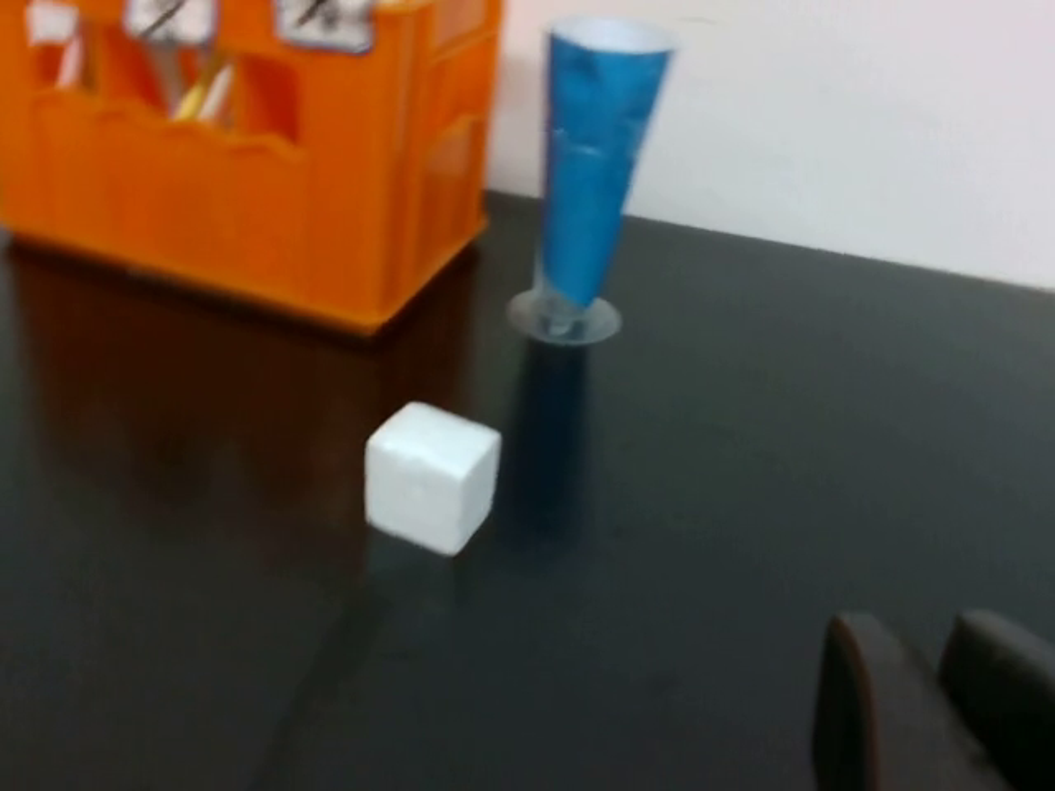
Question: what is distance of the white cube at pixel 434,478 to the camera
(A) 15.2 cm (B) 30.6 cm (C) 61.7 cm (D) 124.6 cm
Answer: (B) 30.6 cm

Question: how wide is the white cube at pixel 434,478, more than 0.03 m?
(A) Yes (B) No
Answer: (A) Yes

